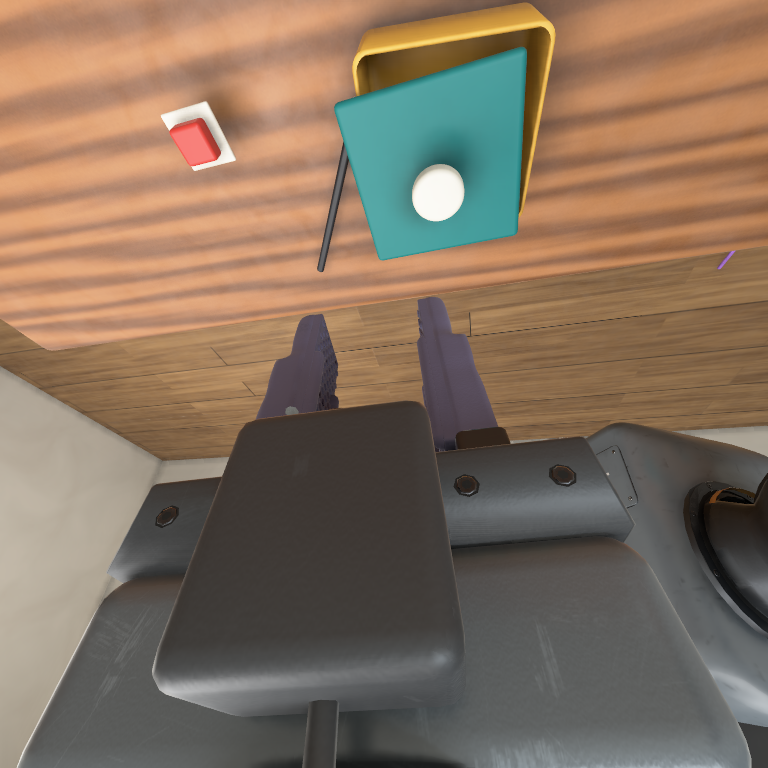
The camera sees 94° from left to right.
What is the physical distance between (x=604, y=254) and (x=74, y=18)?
0.49 metres

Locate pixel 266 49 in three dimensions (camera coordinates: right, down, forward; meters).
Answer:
(-0.086, -0.244, 0.260)

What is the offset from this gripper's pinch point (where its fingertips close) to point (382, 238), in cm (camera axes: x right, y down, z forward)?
(0.3, -10.2, 14.6)

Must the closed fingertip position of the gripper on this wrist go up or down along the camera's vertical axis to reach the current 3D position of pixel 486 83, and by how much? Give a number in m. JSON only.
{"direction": "up", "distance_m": 0.161}

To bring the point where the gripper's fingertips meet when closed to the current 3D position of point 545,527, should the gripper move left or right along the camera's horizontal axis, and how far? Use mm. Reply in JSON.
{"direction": "right", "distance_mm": 31}

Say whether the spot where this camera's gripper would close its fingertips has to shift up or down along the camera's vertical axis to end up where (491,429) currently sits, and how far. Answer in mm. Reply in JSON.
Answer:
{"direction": "down", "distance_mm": 33}

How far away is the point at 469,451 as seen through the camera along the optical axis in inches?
2.90

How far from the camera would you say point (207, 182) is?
33.9cm

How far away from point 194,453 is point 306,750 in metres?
3.08

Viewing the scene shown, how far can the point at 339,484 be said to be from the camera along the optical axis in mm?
47

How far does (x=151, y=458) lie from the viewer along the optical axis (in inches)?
108.64

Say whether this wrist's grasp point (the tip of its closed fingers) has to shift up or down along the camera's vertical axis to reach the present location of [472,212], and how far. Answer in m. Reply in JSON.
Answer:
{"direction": "up", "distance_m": 0.113}

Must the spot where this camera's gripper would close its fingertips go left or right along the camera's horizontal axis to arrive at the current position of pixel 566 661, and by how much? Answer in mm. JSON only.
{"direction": "right", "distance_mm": 28}

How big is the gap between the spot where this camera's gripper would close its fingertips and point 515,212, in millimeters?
198

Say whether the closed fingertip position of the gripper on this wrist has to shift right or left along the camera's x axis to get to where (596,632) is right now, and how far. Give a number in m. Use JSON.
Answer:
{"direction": "right", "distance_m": 0.032}

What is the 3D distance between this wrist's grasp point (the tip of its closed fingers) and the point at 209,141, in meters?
0.23

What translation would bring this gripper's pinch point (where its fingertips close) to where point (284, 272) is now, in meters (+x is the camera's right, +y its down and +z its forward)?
(-0.113, -0.109, 0.262)

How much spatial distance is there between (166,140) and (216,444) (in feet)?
8.38

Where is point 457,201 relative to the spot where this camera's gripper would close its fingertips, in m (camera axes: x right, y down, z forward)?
(0.055, -0.105, 0.090)

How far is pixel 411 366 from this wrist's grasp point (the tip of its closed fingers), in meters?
1.59
